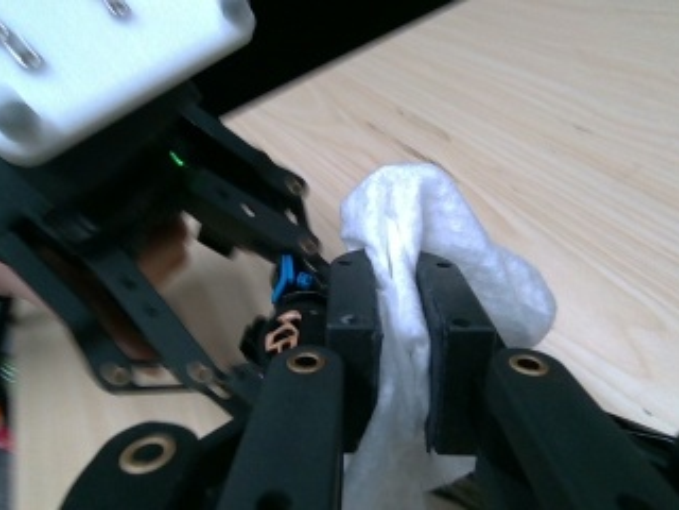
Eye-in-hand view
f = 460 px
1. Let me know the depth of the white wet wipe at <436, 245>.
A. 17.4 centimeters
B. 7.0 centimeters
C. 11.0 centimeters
C.
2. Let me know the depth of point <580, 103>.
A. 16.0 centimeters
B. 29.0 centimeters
B.
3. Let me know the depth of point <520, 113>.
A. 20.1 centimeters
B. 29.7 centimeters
B.
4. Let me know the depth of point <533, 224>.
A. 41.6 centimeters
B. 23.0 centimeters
B.
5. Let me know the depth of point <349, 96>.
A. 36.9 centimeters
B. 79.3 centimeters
A.
